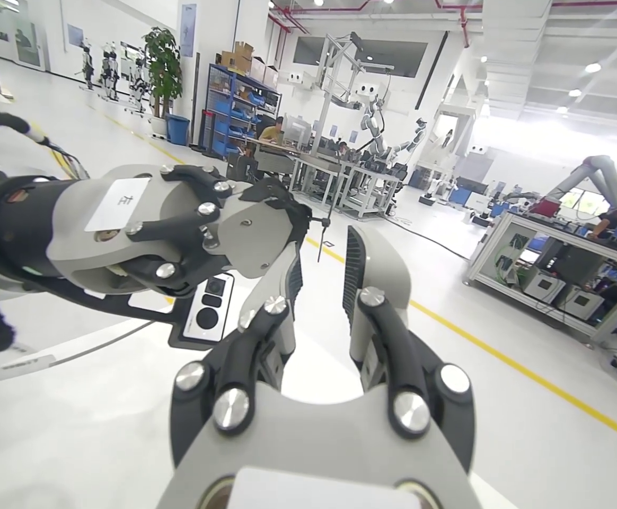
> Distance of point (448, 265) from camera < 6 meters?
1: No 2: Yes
2
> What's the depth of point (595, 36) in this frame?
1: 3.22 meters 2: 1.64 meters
1
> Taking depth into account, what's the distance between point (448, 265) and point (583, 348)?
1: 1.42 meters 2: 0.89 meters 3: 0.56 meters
1
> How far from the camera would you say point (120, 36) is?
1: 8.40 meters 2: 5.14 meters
2
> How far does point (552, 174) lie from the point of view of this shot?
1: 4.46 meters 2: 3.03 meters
1
